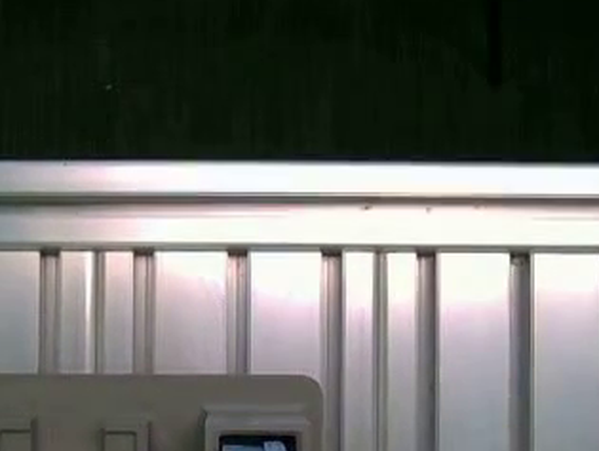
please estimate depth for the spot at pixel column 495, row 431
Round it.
Maybe 13 in.
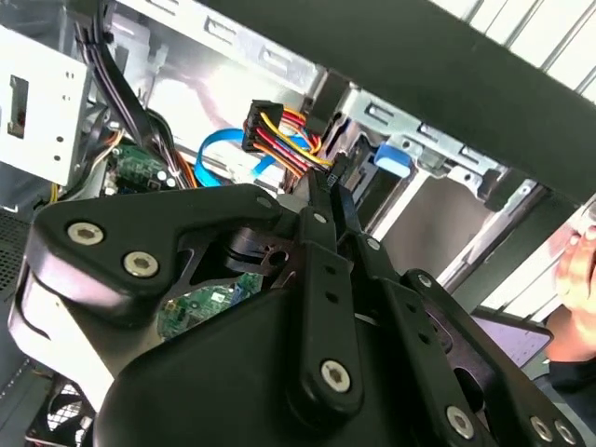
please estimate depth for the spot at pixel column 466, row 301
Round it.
Maybe 8 in.
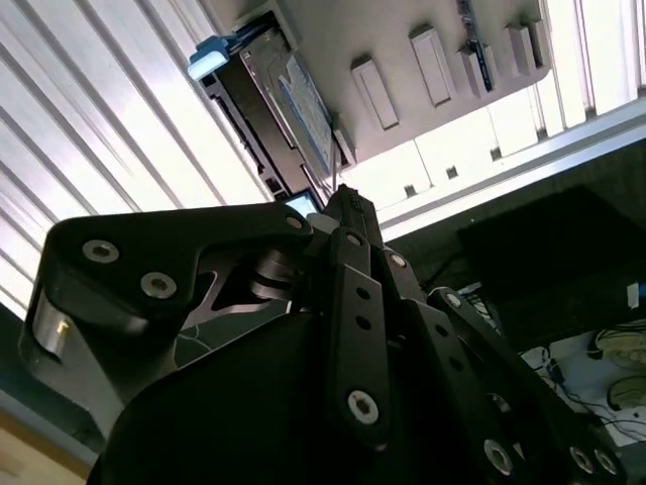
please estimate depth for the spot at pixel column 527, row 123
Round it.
Maybe 13 in.
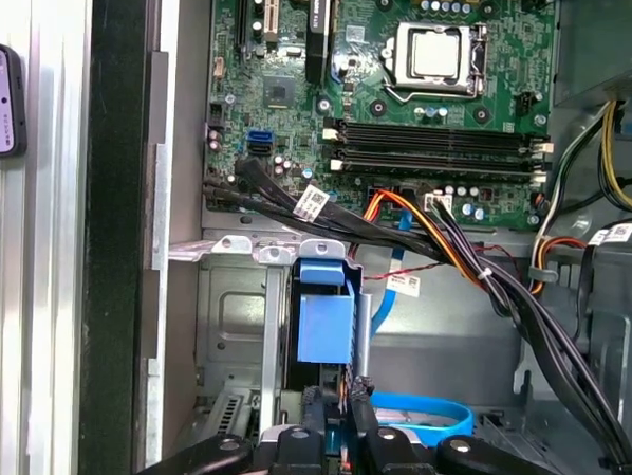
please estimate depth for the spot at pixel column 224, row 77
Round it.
Maybe 11 in.
